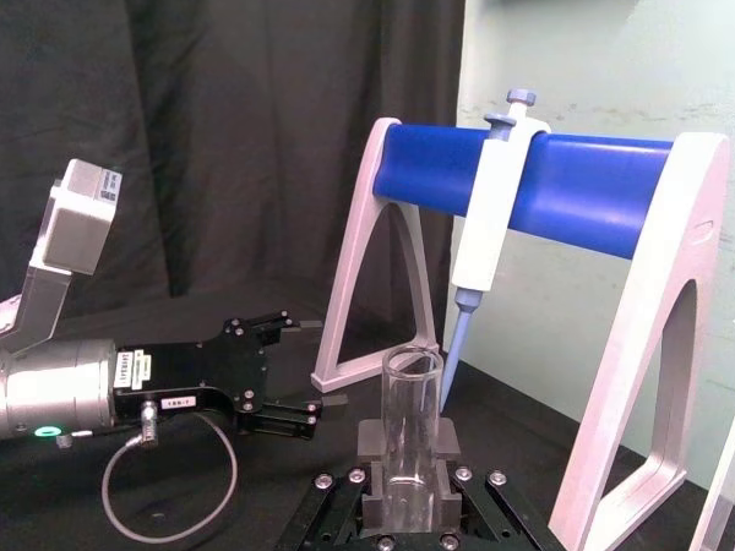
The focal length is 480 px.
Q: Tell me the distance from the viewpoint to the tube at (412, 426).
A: 139 mm
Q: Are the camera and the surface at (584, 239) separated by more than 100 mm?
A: yes
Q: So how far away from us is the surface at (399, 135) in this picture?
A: 450 mm
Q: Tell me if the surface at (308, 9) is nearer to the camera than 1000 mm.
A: yes
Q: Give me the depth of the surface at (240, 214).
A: 765 mm
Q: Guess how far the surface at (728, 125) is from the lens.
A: 572 mm
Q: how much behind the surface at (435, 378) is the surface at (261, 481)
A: 253 mm
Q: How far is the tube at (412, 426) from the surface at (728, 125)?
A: 643 mm
